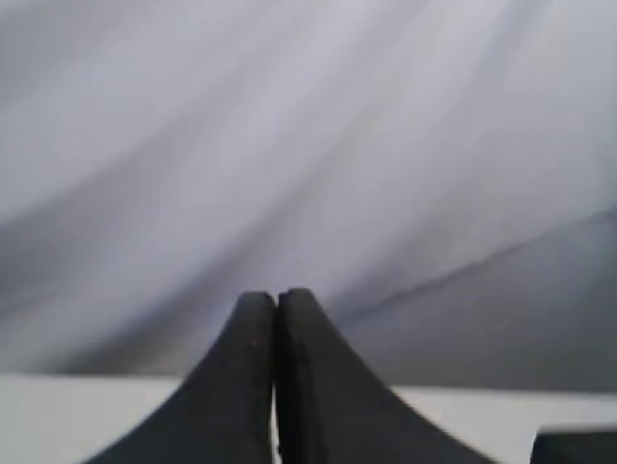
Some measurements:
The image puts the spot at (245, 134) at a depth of 0.896m.
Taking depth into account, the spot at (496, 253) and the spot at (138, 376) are 0.550m apart.
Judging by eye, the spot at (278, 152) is 0.906m from the camera.
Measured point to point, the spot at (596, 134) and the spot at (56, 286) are 0.794m apart.
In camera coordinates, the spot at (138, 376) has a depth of 0.952m.
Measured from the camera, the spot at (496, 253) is 0.969m away.
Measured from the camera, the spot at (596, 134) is 0.947m away.
